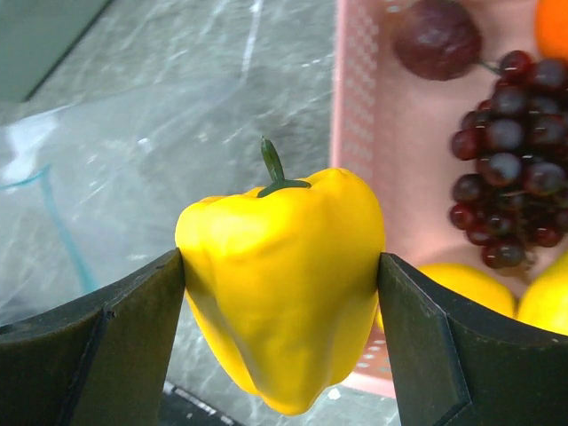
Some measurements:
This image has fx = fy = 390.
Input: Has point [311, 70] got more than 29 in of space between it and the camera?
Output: no
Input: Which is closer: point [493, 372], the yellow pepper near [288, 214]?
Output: point [493, 372]
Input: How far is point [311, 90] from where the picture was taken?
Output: 0.363 m
